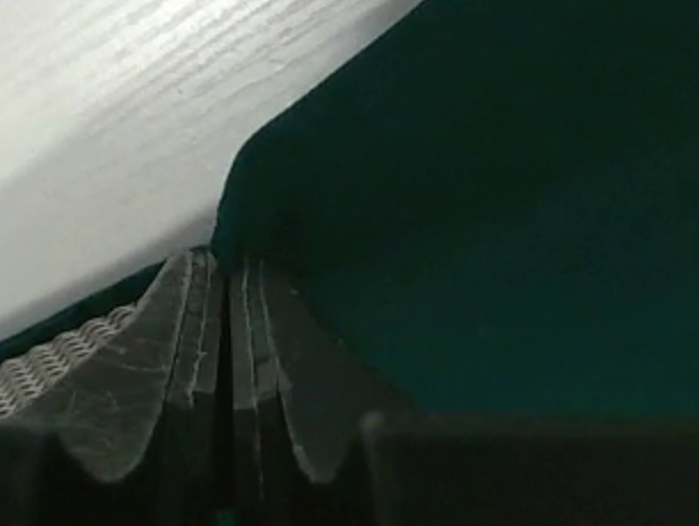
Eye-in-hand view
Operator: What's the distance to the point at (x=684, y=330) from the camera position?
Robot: 0.193 metres
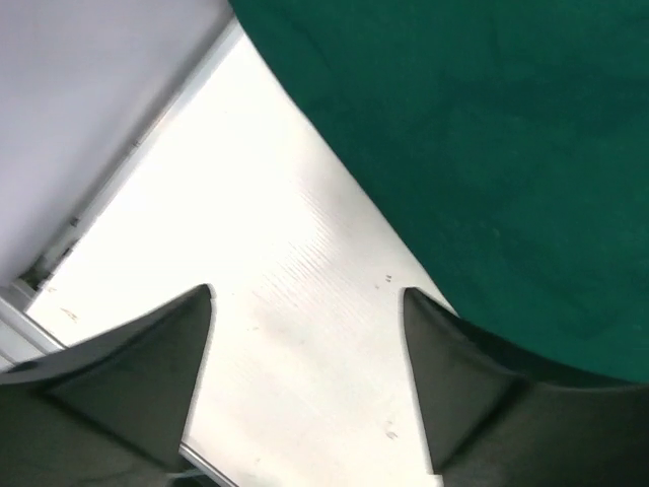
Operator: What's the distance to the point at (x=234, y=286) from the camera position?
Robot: 0.301 metres
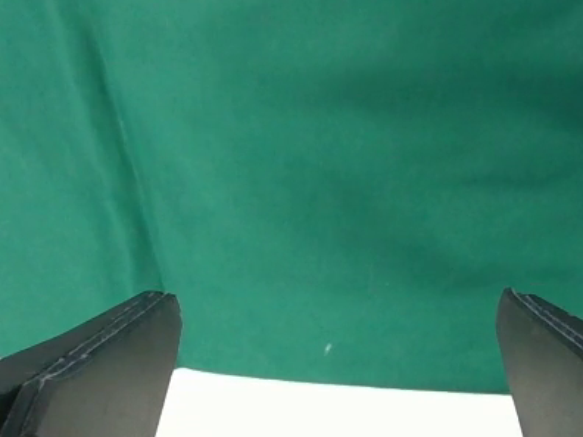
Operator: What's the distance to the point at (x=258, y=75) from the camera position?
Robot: 0.217 metres
